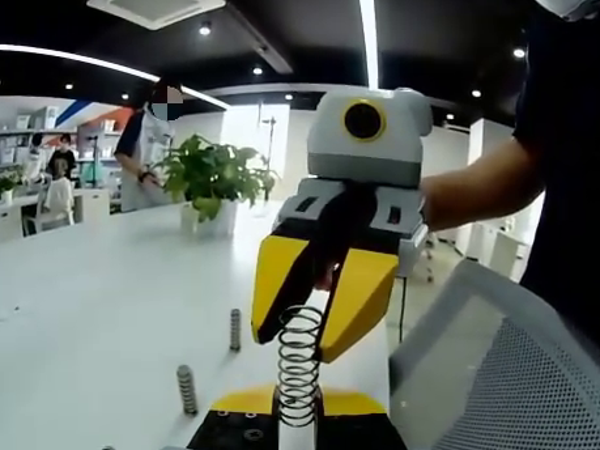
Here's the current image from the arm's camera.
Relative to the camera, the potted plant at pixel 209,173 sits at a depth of 798 mm.
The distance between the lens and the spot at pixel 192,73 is 4591 mm.
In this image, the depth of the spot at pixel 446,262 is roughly 4053 mm.
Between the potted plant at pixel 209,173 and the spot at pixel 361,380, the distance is 708 mm.
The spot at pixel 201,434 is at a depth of 61 mm.
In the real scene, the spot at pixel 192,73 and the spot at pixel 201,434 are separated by 5860 mm, point to point.
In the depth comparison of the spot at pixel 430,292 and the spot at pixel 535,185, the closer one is the spot at pixel 535,185.
